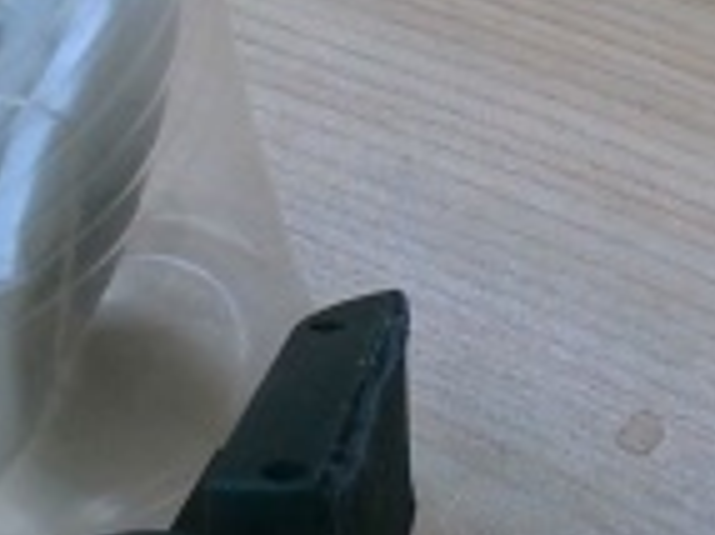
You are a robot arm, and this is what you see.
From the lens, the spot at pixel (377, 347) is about 8.8 cm away.
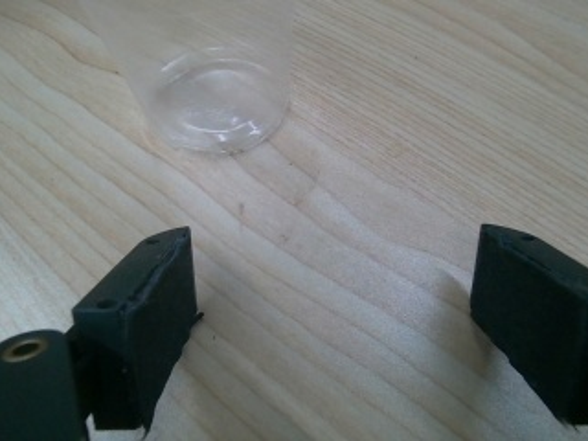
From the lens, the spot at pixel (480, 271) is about 8.3 cm away.
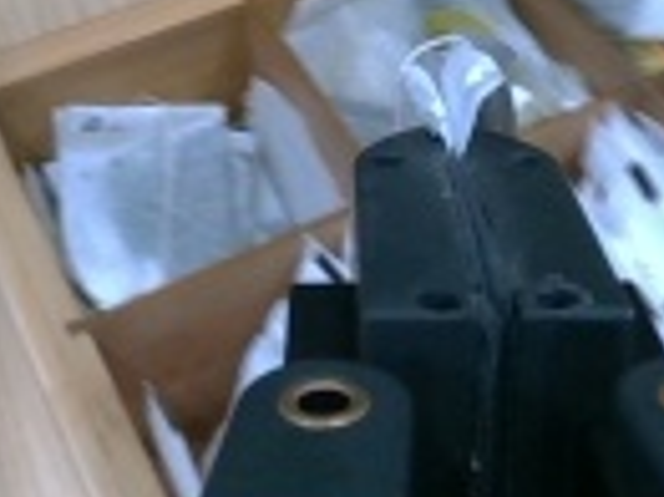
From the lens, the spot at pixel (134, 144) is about 25.6 cm away.
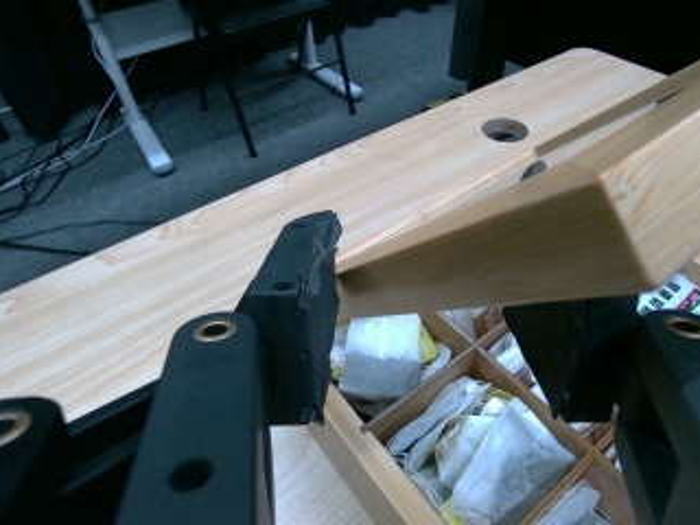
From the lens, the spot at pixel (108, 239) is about 145.5 cm away.
